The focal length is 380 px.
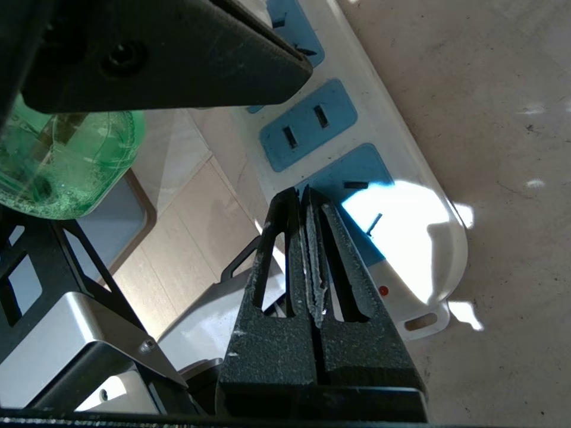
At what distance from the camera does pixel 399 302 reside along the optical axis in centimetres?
12.3

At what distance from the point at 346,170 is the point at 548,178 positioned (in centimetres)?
5.7

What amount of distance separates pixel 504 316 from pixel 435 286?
0.023 m

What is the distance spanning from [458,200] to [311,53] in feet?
0.230

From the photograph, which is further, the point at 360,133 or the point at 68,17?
the point at 360,133

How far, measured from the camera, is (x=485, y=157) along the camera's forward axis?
12.0 centimetres

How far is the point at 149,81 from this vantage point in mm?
76

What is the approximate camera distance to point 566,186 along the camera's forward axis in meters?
0.109

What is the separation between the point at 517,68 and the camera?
0.373 ft

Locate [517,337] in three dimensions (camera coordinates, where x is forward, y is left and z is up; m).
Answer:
(0.118, -0.070, -0.037)

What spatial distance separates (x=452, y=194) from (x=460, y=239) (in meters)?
0.016

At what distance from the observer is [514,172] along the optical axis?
0.116 m

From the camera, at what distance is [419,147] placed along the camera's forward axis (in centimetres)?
13.2

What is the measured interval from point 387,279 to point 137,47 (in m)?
0.096

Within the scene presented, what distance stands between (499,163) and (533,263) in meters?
0.031

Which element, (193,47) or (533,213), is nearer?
(193,47)

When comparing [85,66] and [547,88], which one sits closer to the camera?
[85,66]

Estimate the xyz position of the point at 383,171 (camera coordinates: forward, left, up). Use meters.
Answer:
(0.123, -0.031, 0.013)

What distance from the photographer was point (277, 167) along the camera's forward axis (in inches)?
5.60

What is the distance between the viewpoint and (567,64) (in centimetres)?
10.7

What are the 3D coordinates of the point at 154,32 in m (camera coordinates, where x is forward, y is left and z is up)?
(0.067, 0.023, 0.032)
